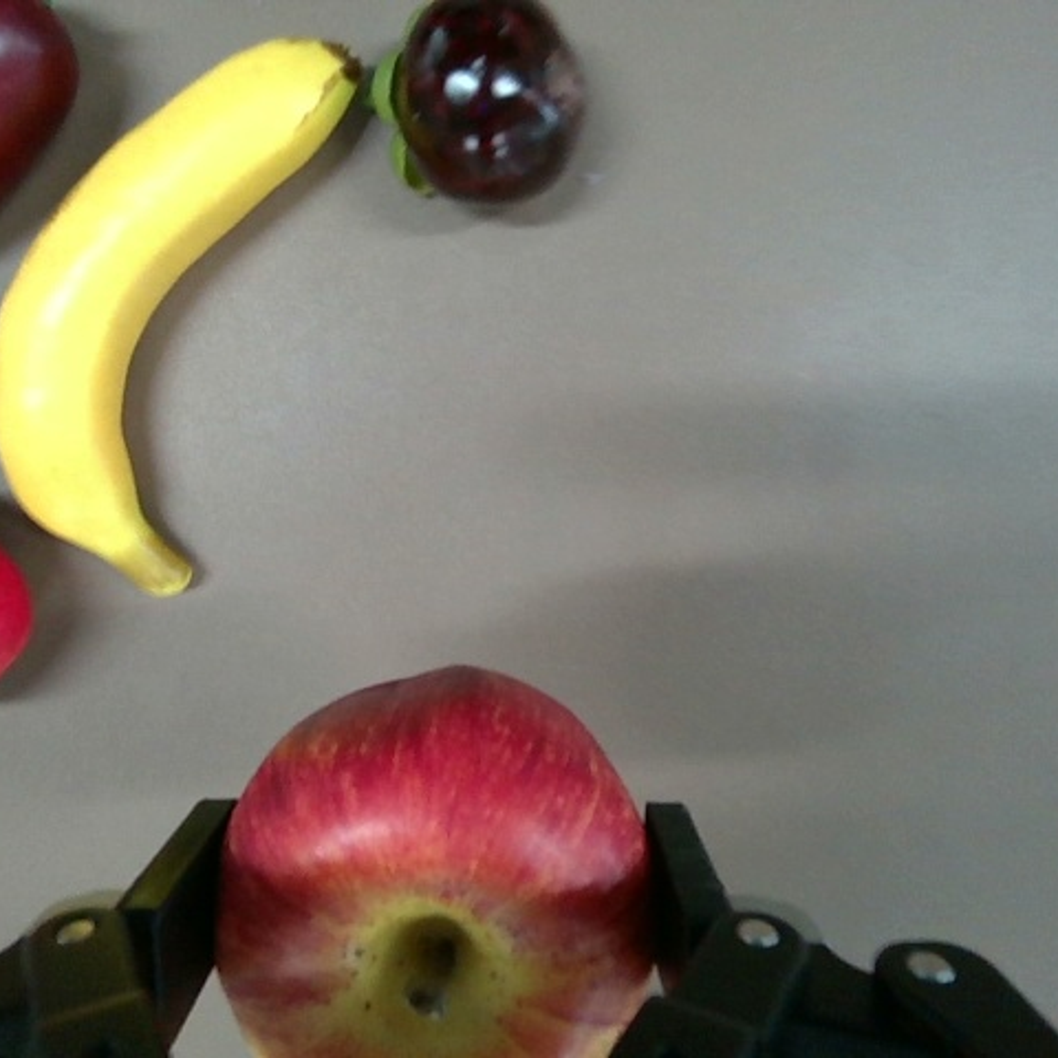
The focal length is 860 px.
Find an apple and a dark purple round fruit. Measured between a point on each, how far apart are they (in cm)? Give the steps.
Apple: at (435, 891), depth ~ 12.3 cm
Dark purple round fruit: at (490, 87), depth ~ 24.0 cm
Offset across the image ~ 17.9 cm
Depth offset = 24.0 - 12.3 = 11.7 cm
Straight-line distance = sqrt(offset across the image**2 + depth offset**2) = sqrt(17.9**2 + 11.7**2) = 21.4 cm
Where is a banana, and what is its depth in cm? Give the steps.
Position in the image: (190, 170)
Edge pixels: (63, 538), (224, 62)
Span in the image = sqrt((224 - 63)**2 + (538 - 62)**2) = 502 px
Actual span ~ 16.1 cm
Depth = focal length * actual span / span in the image = 860 * 16.1 / 502 = 27.6 cm
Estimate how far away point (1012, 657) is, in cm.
31.9
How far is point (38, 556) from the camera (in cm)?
31.6
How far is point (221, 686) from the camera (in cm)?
32.4
